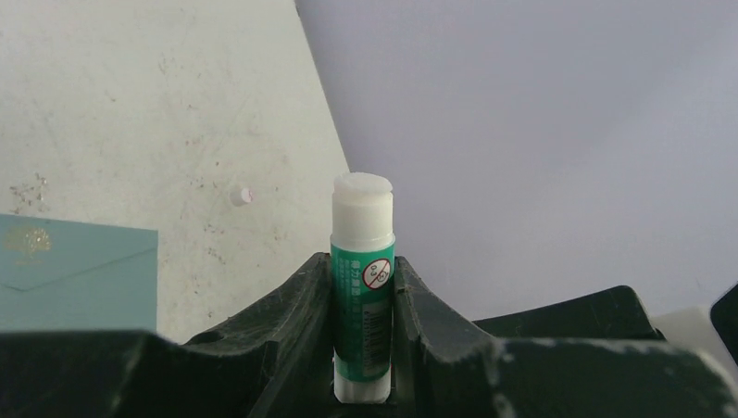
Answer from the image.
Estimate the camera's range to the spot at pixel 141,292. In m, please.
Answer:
0.392 metres
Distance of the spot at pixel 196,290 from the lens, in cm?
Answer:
44.5 centimetres
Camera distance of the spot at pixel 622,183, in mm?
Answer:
675 millimetres
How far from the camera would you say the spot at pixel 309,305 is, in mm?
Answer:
97 millimetres
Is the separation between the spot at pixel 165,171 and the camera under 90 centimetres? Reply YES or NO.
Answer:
YES
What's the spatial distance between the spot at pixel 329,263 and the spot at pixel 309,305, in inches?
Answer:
1.4 inches
